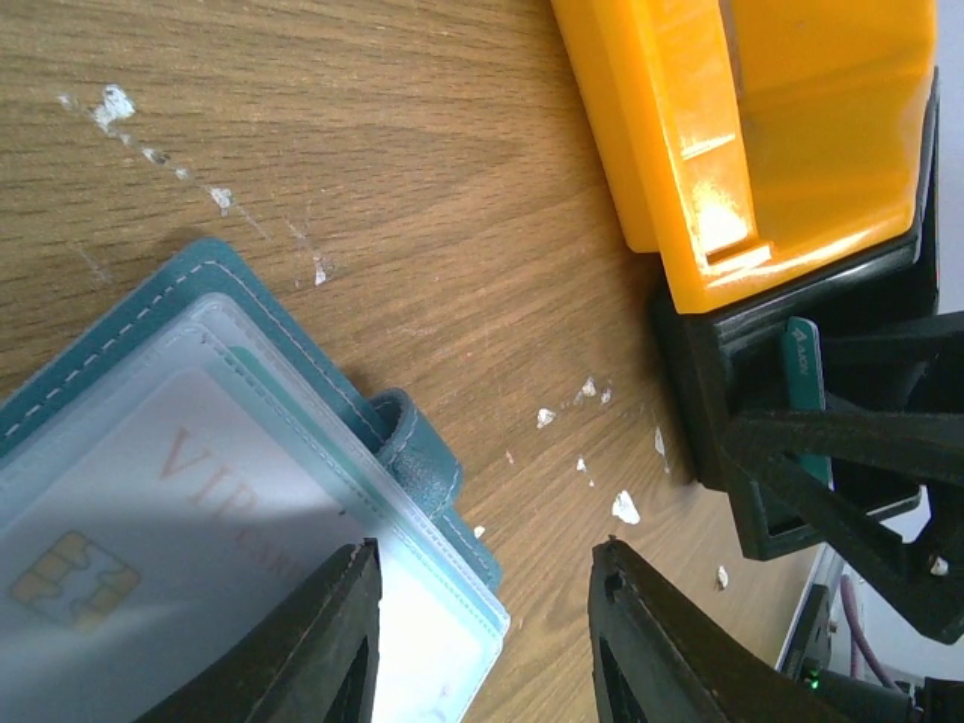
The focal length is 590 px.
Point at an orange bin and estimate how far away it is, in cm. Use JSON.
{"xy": [758, 124], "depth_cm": 24.3}
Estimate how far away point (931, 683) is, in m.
0.35
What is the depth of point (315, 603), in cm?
7.3
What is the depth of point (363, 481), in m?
0.10
